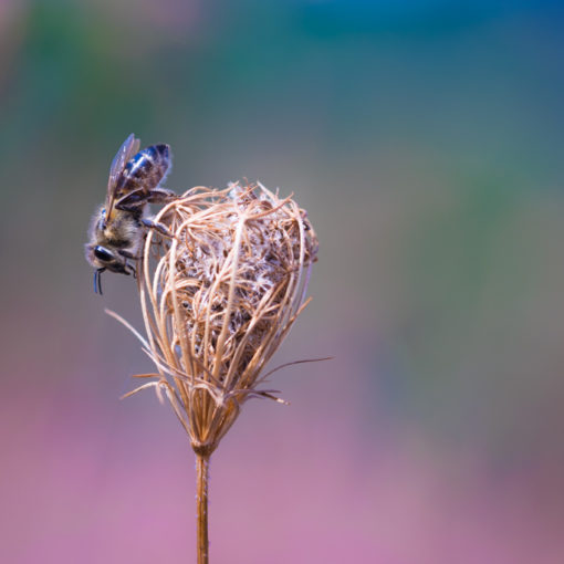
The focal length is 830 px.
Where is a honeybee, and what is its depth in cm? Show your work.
Position in the image: (127, 208)
Opposite edges: (96, 292), (150, 145)
Size in the image = √((150 − 96)² + (292 − 145)²) = 157 px
Real size ≈ 1.6 cm
Distance = focal length × real size ÷ size in the image = 830 × 1.6 ÷ 157 = 8.5 cm
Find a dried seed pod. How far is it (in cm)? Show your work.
Position in the image: (222, 299)
Opposite edges: (196, 451), (247, 186)
Size in the image = √((247 − 196)² + (451 − 186)²) = 270 px
Real size ≈ 2.5 cm
Distance = focal length × real size ÷ size in the image = 830 × 2.5 ÷ 270 = 7.7 cm
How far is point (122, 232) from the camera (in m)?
0.08
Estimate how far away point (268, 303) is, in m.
0.07
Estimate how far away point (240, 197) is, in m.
0.08
